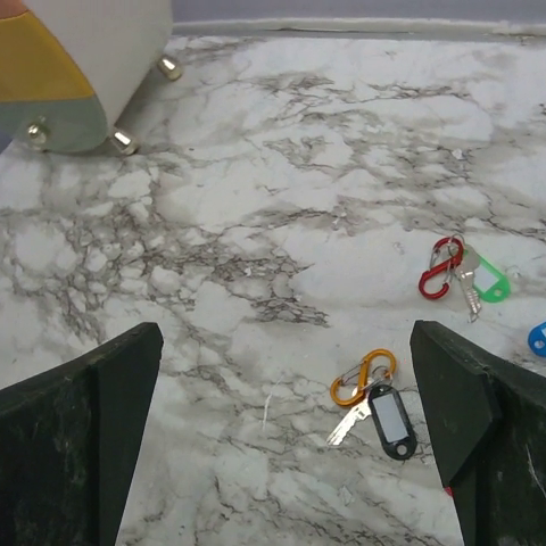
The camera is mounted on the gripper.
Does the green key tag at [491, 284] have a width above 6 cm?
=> Nope.
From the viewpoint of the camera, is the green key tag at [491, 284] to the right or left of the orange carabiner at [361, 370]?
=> Right.
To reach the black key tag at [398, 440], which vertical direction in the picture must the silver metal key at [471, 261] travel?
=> Down.
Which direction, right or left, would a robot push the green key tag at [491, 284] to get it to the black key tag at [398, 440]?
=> Left.
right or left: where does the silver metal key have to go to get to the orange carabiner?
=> Left.
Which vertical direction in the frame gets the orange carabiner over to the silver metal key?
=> Up.
